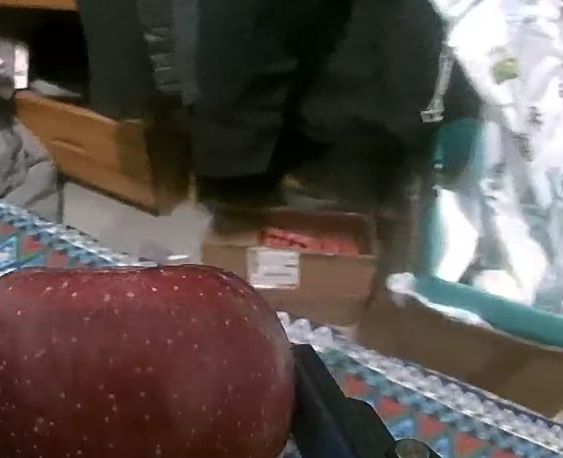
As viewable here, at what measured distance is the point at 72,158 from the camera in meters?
0.911

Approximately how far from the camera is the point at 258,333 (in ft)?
0.297

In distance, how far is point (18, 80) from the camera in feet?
2.792

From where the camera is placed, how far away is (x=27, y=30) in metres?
0.889

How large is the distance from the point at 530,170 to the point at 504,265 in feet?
0.358

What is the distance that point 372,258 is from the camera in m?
0.723

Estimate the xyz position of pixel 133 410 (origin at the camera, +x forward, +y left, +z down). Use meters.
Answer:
(0.072, 0.022, 0.029)

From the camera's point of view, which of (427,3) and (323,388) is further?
(427,3)

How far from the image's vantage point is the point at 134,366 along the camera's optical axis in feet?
0.239

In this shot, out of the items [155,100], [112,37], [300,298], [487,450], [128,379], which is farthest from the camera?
[300,298]

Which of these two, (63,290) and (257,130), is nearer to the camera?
(63,290)

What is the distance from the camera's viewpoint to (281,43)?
49.0 centimetres

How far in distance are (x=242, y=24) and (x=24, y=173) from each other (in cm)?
63.9

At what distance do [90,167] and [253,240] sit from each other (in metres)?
0.372

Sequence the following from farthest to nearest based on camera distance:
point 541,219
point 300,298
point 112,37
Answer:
1. point 300,298
2. point 112,37
3. point 541,219

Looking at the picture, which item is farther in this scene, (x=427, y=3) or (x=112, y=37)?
(x=112, y=37)

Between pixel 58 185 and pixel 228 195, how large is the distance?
393 millimetres

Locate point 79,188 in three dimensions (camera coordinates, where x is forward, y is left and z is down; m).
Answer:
(0.994, 0.432, -0.088)

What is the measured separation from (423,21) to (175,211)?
656mm

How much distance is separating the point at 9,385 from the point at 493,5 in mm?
490

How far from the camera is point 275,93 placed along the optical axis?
54.1cm

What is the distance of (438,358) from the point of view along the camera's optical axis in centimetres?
54.6

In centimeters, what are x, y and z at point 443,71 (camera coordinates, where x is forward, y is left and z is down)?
(44.2, -16.4, -14.5)
